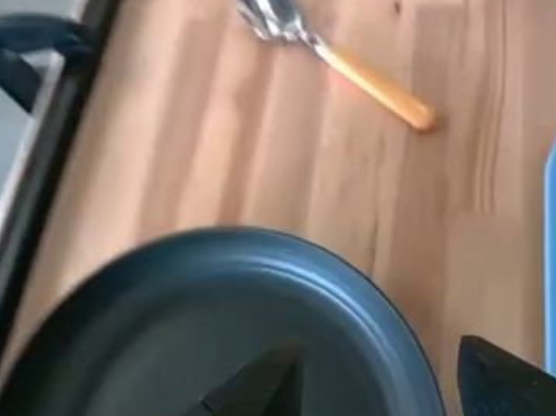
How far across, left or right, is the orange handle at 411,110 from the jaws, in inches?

Right 1.5 in

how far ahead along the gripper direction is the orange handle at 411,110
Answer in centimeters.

Roughly 26.8 cm

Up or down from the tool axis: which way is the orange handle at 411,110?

Up

